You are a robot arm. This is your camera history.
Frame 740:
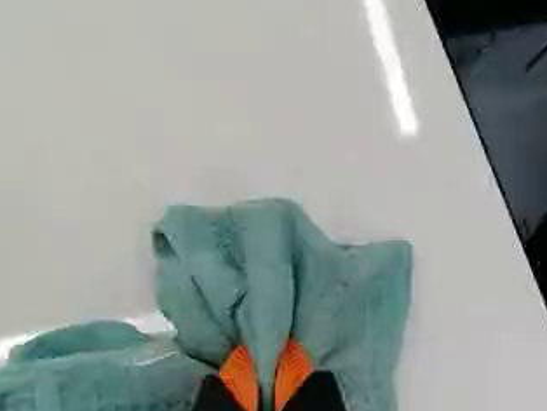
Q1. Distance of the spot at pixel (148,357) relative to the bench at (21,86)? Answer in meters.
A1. approximately 0.191 m

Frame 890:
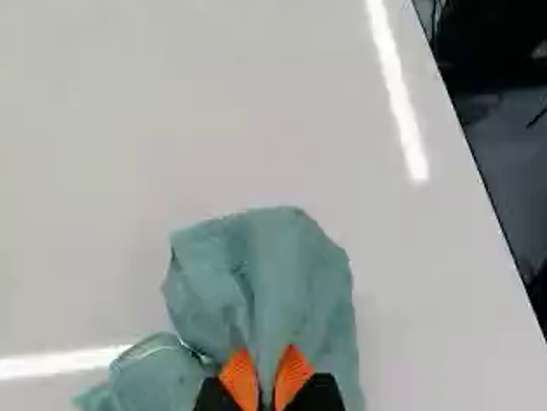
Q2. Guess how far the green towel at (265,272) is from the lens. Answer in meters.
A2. approximately 0.199 m

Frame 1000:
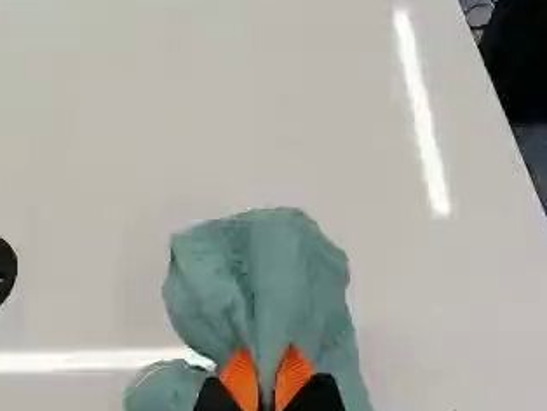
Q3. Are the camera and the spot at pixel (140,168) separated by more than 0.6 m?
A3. no

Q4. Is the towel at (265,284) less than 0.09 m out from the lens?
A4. no

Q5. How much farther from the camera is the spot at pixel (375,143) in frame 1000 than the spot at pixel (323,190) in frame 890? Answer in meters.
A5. 0.086 m

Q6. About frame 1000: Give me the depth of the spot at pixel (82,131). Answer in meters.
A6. approximately 0.422 m

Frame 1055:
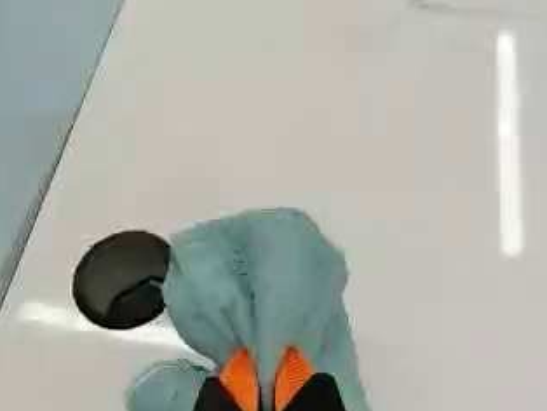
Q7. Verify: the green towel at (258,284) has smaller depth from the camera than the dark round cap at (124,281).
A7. yes

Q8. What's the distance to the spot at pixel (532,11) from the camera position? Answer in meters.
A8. approximately 0.531 m

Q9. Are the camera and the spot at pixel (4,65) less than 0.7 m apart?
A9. no

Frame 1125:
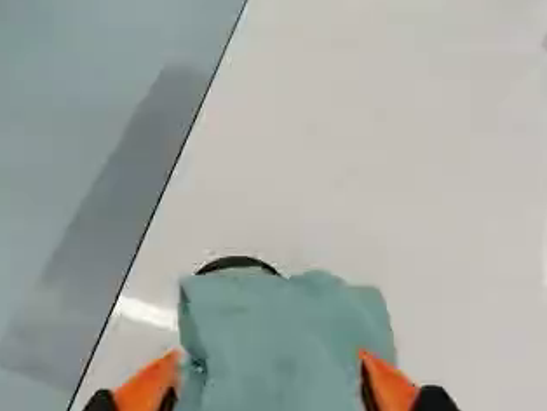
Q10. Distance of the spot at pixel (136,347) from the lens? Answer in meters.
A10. approximately 0.298 m

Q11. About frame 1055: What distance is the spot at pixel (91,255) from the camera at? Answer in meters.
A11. approximately 0.339 m

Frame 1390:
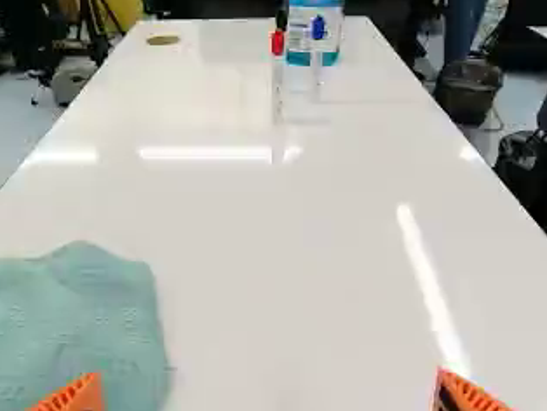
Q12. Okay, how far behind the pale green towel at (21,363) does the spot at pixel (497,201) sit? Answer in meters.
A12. approximately 0.256 m

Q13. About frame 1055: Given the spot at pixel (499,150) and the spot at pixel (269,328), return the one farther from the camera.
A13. the spot at pixel (499,150)

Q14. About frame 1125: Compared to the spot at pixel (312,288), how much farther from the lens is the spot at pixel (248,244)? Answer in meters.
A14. approximately 0.056 m

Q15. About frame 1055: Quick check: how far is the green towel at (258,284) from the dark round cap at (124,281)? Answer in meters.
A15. approximately 0.172 m

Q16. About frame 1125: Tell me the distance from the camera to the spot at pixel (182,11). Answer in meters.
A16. approximately 1.784 m

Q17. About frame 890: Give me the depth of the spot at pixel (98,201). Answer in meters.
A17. approximately 0.324 m

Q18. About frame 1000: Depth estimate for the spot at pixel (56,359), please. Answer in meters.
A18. approximately 0.289 m

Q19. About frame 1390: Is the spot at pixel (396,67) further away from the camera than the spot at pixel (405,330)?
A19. yes

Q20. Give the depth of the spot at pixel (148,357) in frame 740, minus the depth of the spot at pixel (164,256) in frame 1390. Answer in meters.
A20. -0.203 m

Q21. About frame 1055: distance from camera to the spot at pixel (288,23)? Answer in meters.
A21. approximately 0.513 m

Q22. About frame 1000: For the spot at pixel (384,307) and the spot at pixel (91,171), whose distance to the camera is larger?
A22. the spot at pixel (91,171)

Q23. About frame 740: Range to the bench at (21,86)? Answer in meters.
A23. approximately 0.268 m

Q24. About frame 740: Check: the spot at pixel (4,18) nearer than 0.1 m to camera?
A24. no

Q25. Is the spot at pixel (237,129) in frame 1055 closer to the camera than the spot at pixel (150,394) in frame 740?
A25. no

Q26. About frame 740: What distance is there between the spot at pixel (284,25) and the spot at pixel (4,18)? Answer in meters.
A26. approximately 0.181 m

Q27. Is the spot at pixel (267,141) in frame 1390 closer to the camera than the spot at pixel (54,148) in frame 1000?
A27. no

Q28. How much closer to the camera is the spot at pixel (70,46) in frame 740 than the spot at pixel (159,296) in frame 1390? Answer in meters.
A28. 0.059 m

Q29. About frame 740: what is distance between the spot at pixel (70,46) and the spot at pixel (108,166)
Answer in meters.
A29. approximately 0.091 m

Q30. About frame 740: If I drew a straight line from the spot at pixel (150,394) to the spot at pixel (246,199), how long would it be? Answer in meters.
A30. approximately 0.115 m

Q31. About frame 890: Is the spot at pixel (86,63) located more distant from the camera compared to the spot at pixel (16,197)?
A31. yes

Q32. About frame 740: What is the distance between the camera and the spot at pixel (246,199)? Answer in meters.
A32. approximately 0.238 m

